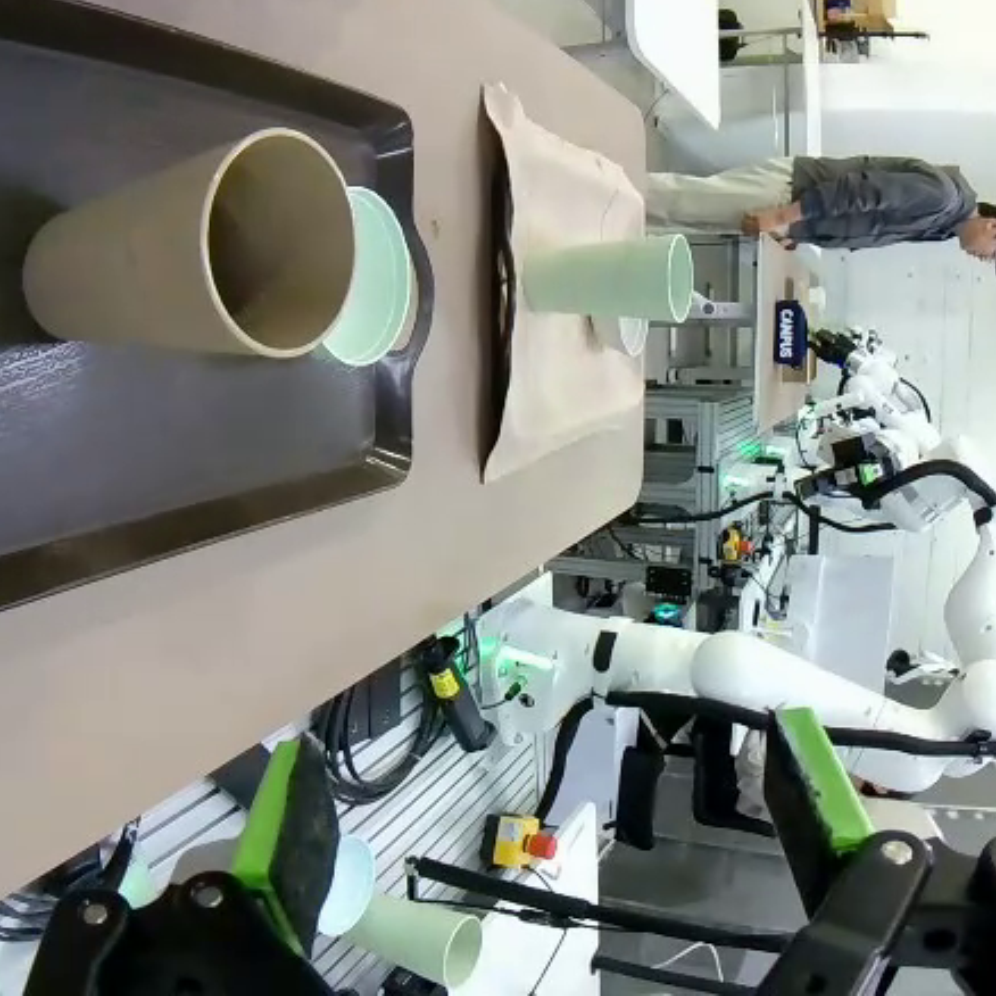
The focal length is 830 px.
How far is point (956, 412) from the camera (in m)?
5.181
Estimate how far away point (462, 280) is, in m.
0.725
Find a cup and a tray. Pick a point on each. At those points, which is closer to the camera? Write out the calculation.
Cup: at (640, 278), depth ≈ 76.7 cm
Tray: at (73, 462), depth ≈ 35.9 cm
Depths: 35.9 < 76.7
Closer: tray
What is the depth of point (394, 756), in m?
0.906
